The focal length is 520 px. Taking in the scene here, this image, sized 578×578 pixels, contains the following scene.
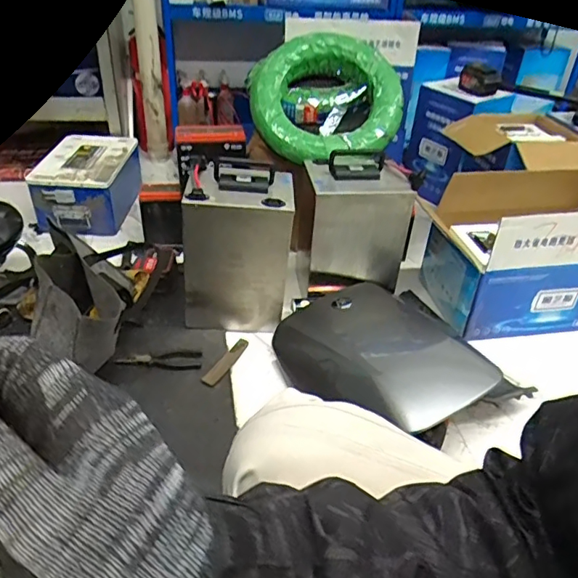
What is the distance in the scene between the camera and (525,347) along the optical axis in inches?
49.21

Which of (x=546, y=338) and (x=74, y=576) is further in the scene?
(x=546, y=338)

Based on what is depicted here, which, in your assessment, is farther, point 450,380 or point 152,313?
point 152,313

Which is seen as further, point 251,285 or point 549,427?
point 251,285

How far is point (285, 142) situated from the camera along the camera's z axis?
1174 millimetres

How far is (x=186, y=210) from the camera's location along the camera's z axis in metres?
1.004

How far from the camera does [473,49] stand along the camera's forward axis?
1530 mm

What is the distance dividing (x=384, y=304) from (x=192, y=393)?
0.450m

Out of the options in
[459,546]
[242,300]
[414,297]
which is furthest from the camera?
[414,297]

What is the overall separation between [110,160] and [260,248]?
26.00 inches

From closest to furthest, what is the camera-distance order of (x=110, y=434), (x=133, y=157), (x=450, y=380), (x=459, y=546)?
(x=110, y=434) → (x=459, y=546) → (x=450, y=380) → (x=133, y=157)

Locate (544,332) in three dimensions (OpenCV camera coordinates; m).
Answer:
(0.608, 0.103, 1.240)

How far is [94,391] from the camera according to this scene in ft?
0.691

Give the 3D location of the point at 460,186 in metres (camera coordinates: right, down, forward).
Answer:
(0.401, -0.238, 1.220)

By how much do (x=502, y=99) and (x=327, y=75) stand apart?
1.648ft

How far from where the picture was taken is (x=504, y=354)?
4.120 feet

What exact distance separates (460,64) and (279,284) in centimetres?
95.2

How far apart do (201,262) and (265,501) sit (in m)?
0.879

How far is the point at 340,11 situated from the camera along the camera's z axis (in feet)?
5.031

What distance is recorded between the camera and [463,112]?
56.21 inches

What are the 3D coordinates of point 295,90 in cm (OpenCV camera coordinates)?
(1.5, -48.2, 126.8)

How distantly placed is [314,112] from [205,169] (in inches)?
13.77

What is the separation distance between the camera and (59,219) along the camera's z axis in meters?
1.412
